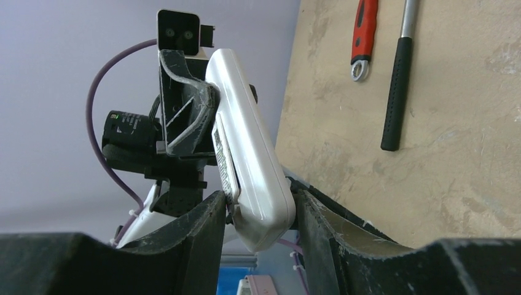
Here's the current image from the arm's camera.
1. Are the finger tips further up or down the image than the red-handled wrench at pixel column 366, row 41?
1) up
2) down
2)
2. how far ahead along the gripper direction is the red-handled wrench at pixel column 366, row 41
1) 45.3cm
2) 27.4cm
2)
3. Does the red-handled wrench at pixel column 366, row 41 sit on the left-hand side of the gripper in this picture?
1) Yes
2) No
2)
